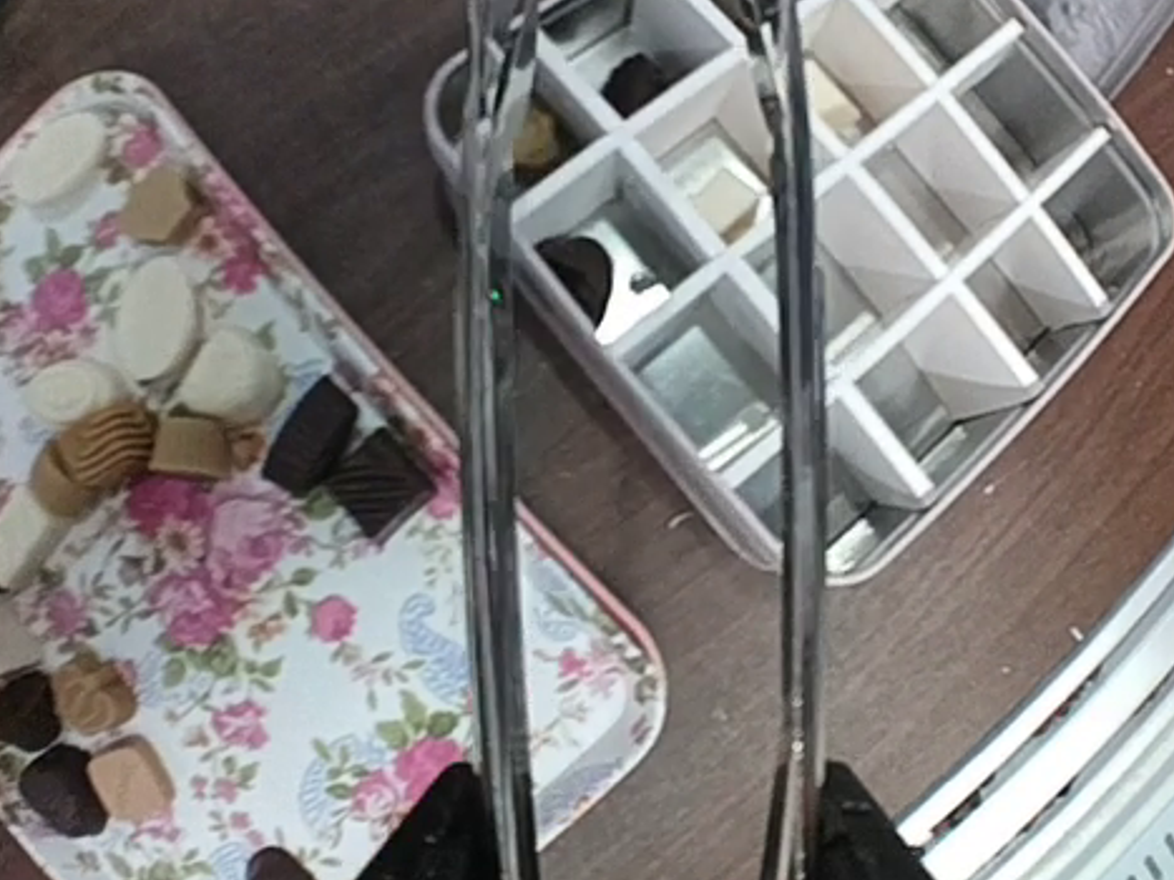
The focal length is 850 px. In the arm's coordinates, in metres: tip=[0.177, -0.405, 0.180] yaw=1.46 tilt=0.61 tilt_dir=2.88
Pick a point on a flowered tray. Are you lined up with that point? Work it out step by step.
Flowered tray: pixel (292, 654)
Where the gripper would land if lowered vertically: (586, 633)
Gap right in the picture ≈ -0.092 m
Gap up in the picture ≈ -0.011 m
Picture right, in the arm's axes = (cos(yaw), sin(yaw)) = (cos(1.46), sin(1.46)) = (0.111, 0.994)
Picture up, in the arm's axes = (-sin(yaw), cos(yaw)) = (-0.994, 0.111)
Move = gap right × picture right + gap up × picture up = -0.092 × (0.111, 0.994) + (-0.011) × (-0.994, 0.111) = (0.001, -0.093) m
Target = tip + move = (0.177, -0.405) + (0.001, -0.093) = (0.178, -0.498) m
Distance to move = √(0.001² + (-0.093)²) = 0.093 m
Lined up (within 0.02 m)? 0.093 ≥ 0.02, so no
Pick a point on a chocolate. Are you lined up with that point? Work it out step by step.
Chocolate: pixel (320, 426)
Where the gripper would land if lowered vertically: (586, 633)
Gap right in the picture ≈ -0.078 m
Gap up in the picture ≈ 0.059 m
Picture right, in the arm's axes = (cos(yaw), sin(yaw)) = (cos(1.46), sin(1.46)) = (0.111, 0.994)
Picture up, in the arm's axes = (-sin(yaw), cos(yaw)) = (-0.994, 0.111)
Move = gap right × picture right + gap up × picture up = -0.078 × (0.111, 0.994) + 0.059 × (-0.994, 0.111) = (-0.067, -0.071) m
Target = tip + move = (0.177, -0.405) + (-0.067, -0.071) = (0.110, -0.476) m
Distance to move = √((-0.067)² + (-0.071)²) = 0.098 m
Lined up (within 0.02 m)? 0.098 ≥ 0.02, so no
